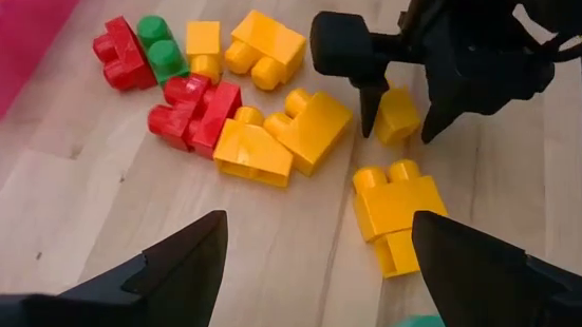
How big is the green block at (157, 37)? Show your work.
Physical size ~ 6.1 cm
Edges: (148, 16), (174, 76)
Apparent size = sqrt((174 - 148)**2 + (76 - 16)**2) = 65 px
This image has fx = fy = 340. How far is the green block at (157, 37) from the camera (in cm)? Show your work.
Distance = focal length * physical size / apparent size = 340 * 6.1 / 65 = 31.9 cm
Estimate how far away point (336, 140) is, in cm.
30.6
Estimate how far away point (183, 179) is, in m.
0.299
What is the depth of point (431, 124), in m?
0.274
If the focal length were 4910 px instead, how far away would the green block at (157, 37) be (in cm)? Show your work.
Distance = focal length * physical size / apparent size = 4910 * 6.1 / 65 = 460.8 cm
